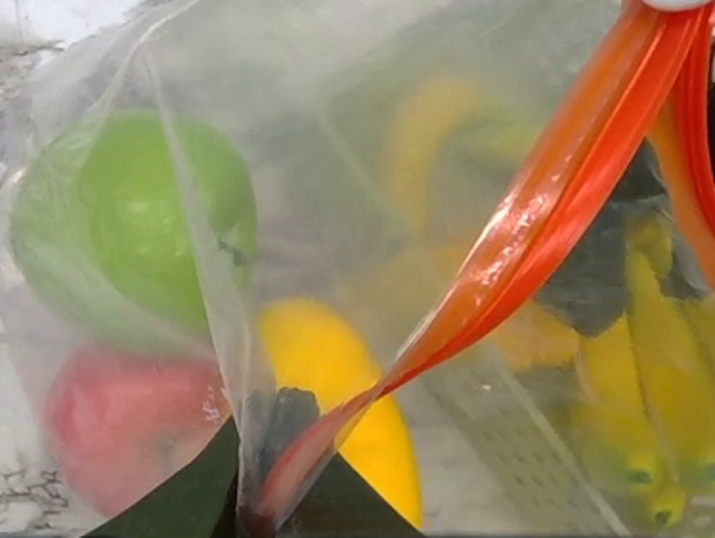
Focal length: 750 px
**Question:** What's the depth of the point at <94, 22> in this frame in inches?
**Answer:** 15.7 inches

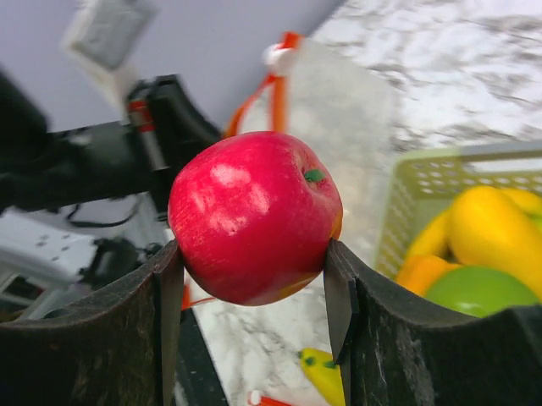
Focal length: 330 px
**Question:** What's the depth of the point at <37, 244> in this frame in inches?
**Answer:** 18.1 inches

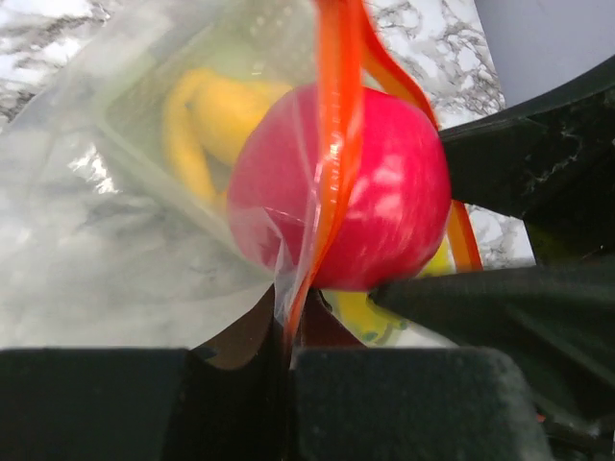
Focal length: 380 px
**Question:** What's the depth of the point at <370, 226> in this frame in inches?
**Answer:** 4.3 inches

